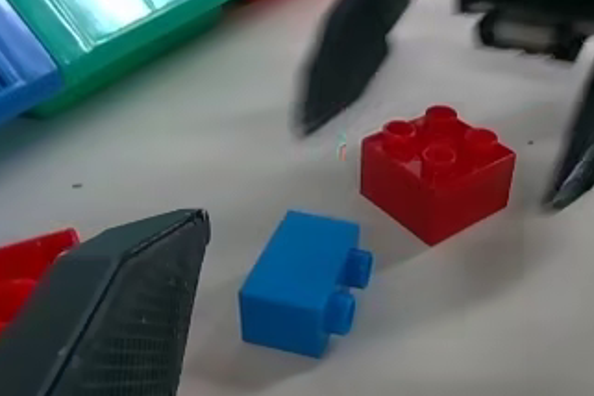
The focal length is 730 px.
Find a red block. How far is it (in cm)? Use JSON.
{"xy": [435, 171], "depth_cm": 19.4}
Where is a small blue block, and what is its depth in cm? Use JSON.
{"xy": [297, 300], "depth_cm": 15.9}
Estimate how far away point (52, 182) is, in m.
0.210
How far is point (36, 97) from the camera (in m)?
0.199
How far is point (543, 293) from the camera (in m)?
0.183
